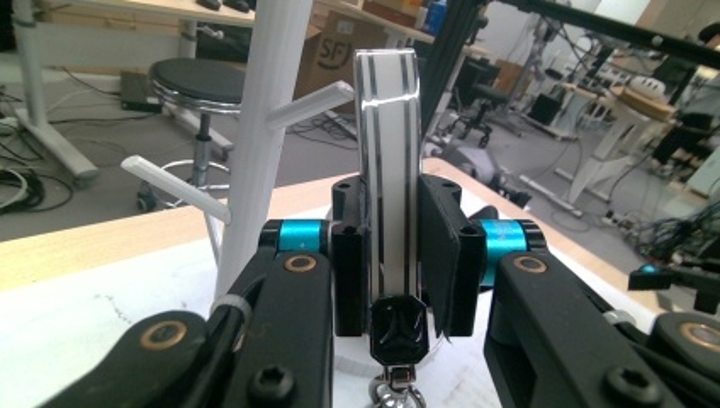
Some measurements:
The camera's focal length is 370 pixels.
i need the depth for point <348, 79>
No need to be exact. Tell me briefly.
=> Point <348, 79> has a depth from the camera of 2.5 meters.
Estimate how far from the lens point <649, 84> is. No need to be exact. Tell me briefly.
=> Along the camera's viewing axis, point <649, 84> is 2.1 meters out.
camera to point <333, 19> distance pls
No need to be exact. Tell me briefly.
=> The distance from the camera to point <333, 19> is 2.2 meters.
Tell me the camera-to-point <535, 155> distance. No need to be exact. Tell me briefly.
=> Measured from the camera, point <535, 155> is 3.3 meters away.
